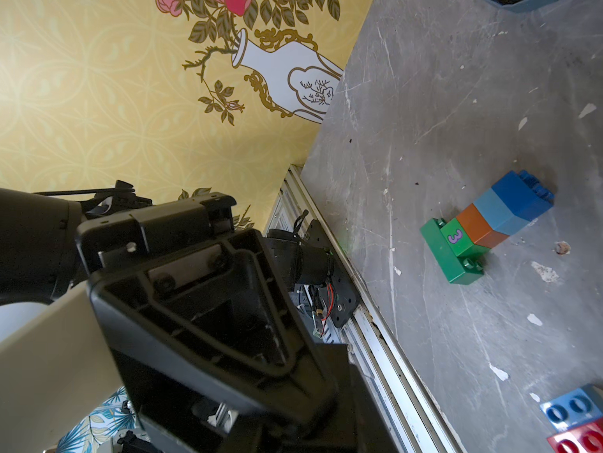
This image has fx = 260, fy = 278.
Depth-wise, the spot at (x=498, y=137) or the spot at (x=303, y=42): which comes first?
The spot at (x=498, y=137)

Depth reading at the spot at (x=161, y=145)? Roughly is fine.
56 centimetres

Find which of the spot at (x=556, y=384) and the spot at (x=452, y=445) lies farther from the camera.
The spot at (x=452, y=445)

How far off is the spot at (x=570, y=207) from the spot at (x=556, y=384)? Roughly is fine.
13 centimetres

depth from camera for the spot at (x=570, y=207)
Roughly is fine.
21 centimetres

How far into the scene is the spot at (x=285, y=153), counting from the camera? Roughly is fine.
65 centimetres

Quick check: how far is the spot at (x=498, y=137) from the spot at (x=303, y=42)? Roughly is fine.
43 centimetres

